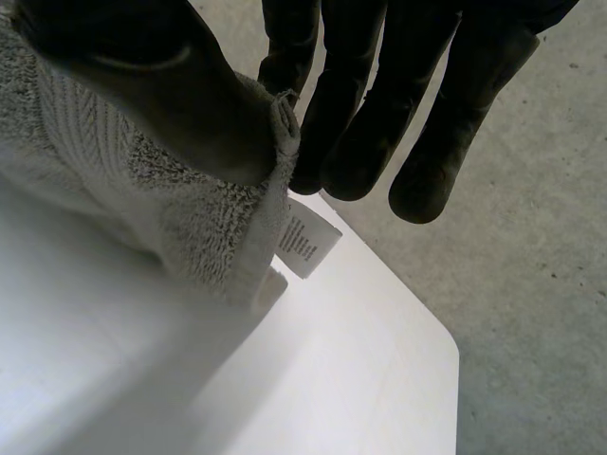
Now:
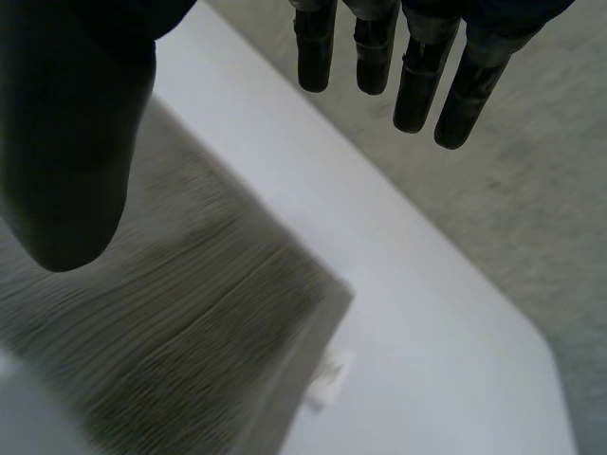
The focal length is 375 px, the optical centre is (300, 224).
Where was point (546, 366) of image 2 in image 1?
[450, 358]
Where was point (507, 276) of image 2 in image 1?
[427, 289]
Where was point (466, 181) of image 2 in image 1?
[394, 213]
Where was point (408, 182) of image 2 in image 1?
[351, 212]
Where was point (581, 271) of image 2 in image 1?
[479, 285]
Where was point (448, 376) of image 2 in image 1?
[355, 348]
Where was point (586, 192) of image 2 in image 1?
[479, 224]
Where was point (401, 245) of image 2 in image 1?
[336, 259]
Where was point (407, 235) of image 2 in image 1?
[343, 252]
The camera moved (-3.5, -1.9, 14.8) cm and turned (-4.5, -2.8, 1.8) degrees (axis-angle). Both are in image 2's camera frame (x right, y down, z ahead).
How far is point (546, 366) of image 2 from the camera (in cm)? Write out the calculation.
In image 1: (450, 358)
Lens distortion: small
Corrected for the turn = (450, 358) rotated by (4.5, 2.8, -1.8) degrees = (471, 323)
Disparity in x = 471 − 546 = -75 px
Pixels from centre = 471 − 300 = 171 px
Depth = (focal length × move right − pixels from centre × move ahead) ÷ disparity = (375 × (-3.5) − 171 × 14.8) ÷ (-75) = (-1312.5 − 2530.8) ÷ (-75) = -3843.3 ÷ (-75) = 51.2 cm
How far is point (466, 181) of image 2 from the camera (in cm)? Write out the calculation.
In image 1: (394, 213)
Lens distortion: small
Corrected for the turn = (394, 213) rotated by (4.5, 2.8, -1.8) degrees = (413, 180)
Disparity in x = 413 − 466 = -53 px
Pixels from centre = 413 − 300 = 113 px
Depth = (focal length × move right − pixels from centre × move ahead) ÷ disparity = (375 × (-3.5) − 113 × 14.8) ÷ (-53) = (-1312.5 − 1672.4) ÷ (-53) = -2984.9 ÷ (-53) = 56.3 cm
